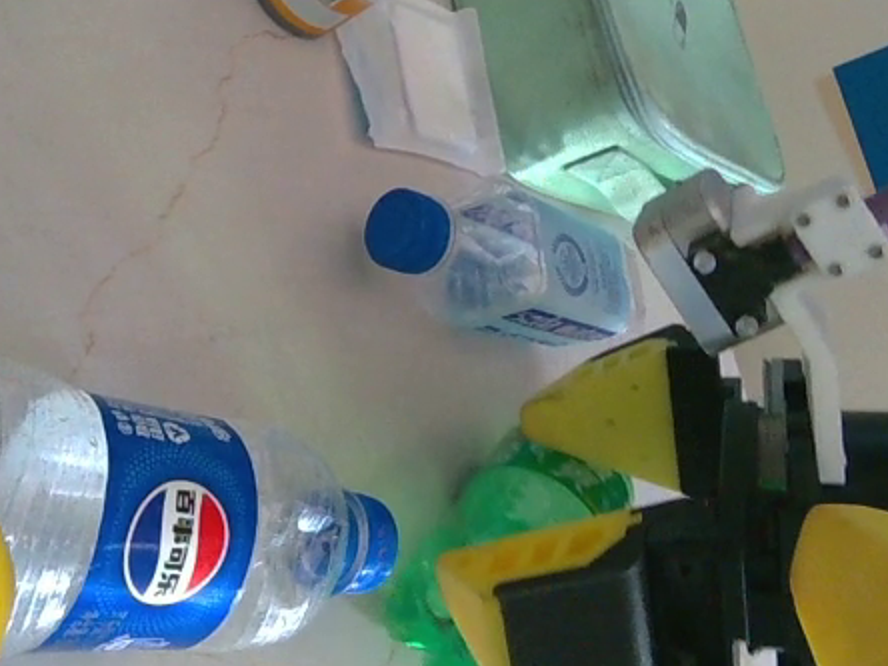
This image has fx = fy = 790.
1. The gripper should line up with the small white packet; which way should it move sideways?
right
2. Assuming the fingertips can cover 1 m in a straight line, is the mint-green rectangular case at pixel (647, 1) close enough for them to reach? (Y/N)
Y
